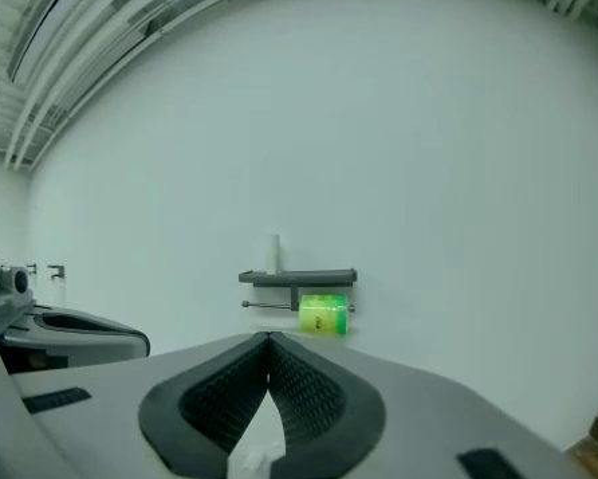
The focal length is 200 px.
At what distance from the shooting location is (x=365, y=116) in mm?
548

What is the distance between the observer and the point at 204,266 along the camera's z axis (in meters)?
0.62

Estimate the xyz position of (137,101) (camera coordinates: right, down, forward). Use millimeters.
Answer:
(-880, -768, 760)

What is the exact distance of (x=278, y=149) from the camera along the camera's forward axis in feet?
1.94

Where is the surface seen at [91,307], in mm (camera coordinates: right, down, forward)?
(-1151, 418, 772)

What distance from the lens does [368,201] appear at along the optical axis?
21.23 inches

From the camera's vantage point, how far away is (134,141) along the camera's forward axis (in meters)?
0.74

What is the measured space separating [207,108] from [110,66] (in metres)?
1.27

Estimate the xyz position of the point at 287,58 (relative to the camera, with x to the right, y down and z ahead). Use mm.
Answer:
(-24, -690, 606)

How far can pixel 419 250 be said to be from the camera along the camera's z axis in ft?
1.67

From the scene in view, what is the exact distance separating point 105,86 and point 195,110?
1.30 meters

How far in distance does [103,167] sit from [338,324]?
1364mm

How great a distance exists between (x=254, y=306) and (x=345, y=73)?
81.3 centimetres

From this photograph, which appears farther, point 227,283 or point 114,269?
point 114,269

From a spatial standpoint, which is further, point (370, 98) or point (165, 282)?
point (165, 282)

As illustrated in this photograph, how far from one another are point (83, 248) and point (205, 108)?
108.9cm

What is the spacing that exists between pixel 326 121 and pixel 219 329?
2.458 ft

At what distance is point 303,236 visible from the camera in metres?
0.57

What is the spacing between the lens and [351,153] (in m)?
0.55

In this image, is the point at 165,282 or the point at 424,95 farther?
the point at 165,282

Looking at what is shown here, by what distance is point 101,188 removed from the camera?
78.1 cm
